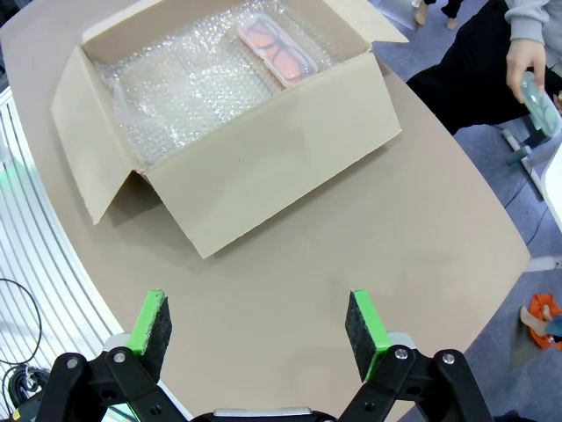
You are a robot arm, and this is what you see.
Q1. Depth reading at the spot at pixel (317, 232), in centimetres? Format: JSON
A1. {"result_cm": 43.7}

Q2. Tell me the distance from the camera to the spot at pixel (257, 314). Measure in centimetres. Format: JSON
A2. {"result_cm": 41.0}

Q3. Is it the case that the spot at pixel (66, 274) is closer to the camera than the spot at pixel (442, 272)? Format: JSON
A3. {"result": false}

